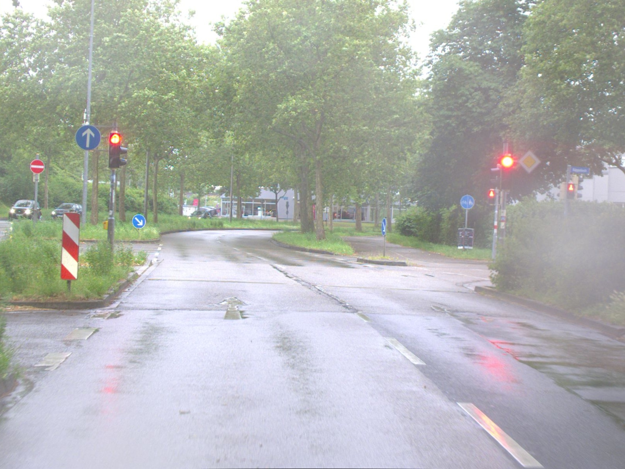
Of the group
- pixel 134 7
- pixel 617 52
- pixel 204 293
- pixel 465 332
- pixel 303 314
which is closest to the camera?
pixel 465 332

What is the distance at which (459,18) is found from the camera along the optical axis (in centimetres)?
7050

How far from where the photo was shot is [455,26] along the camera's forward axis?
70550 millimetres

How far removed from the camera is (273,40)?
62.3 metres

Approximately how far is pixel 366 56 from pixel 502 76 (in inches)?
372

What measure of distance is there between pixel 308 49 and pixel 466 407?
5559 cm

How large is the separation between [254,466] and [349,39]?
54.2 metres

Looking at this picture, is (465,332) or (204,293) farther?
(204,293)

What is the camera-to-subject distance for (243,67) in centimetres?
6777

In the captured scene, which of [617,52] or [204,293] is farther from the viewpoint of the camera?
[617,52]

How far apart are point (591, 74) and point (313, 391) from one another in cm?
4687

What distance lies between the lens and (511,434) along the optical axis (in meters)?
9.47

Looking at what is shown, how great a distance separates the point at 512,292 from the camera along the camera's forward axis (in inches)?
1062

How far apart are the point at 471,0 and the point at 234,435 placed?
64.4 meters

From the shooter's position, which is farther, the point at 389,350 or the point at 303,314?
the point at 303,314

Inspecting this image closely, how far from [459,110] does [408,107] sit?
11.5 feet

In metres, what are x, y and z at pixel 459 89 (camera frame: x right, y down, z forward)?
(7.52, -7.36, 68.54)

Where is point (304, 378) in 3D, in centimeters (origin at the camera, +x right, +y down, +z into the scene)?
(-7, 132, 1231)

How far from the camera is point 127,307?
20157mm

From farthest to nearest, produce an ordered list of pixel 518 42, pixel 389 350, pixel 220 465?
1. pixel 518 42
2. pixel 389 350
3. pixel 220 465

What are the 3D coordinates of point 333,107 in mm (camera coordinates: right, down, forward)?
(977, -5971, 63551)

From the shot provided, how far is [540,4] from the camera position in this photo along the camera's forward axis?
70.9 m

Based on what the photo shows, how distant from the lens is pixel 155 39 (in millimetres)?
63382
